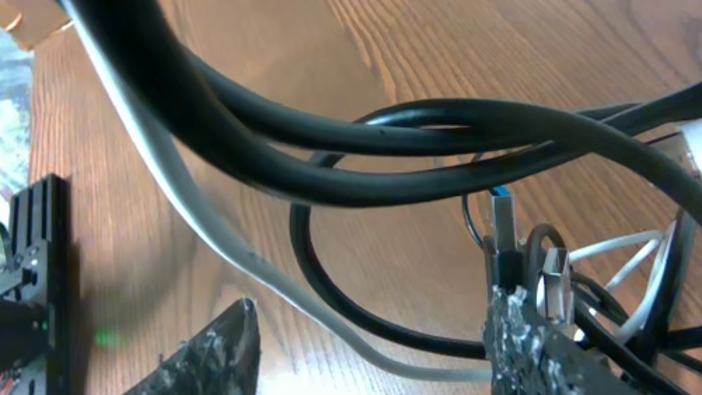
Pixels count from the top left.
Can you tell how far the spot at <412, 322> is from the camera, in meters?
0.344

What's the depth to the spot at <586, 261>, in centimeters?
32.2

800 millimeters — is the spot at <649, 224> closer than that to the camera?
yep

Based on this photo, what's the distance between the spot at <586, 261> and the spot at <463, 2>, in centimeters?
30.3

